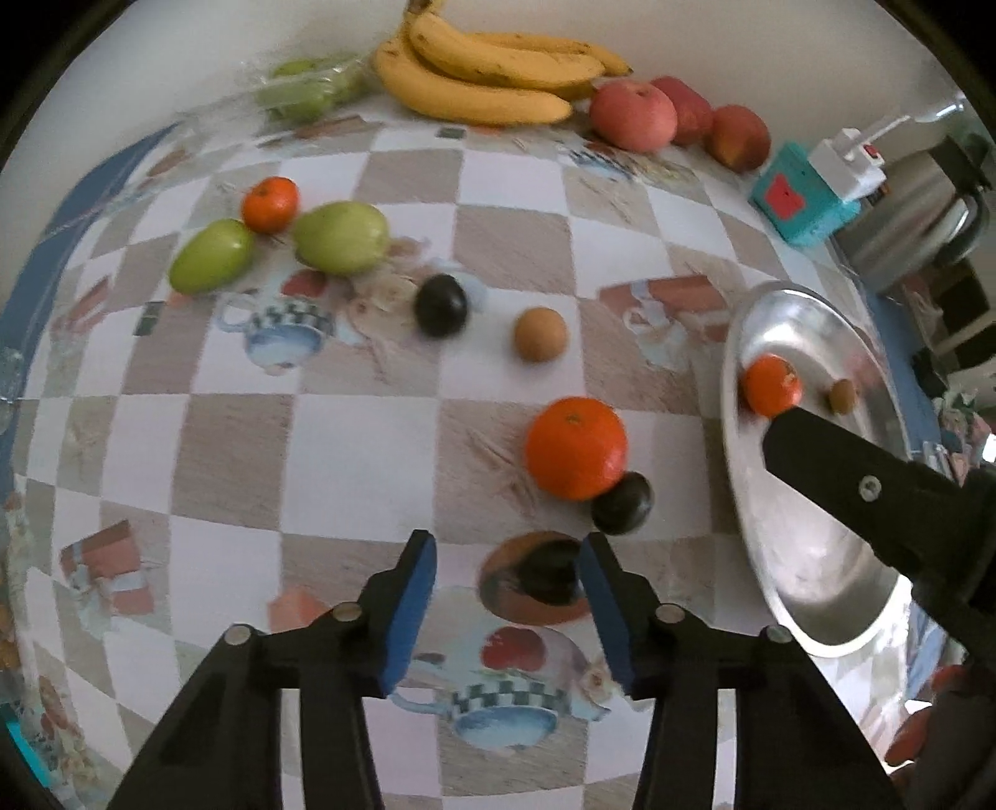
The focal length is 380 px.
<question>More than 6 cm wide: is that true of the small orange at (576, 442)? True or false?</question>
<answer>False.</answer>
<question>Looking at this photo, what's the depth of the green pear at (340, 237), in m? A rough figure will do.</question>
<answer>Looks like 0.15 m.</answer>
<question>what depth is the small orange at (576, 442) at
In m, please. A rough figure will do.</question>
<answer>Close to 0.13 m.</answer>
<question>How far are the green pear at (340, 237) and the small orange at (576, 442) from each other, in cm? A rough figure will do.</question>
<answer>It's about 14 cm.</answer>
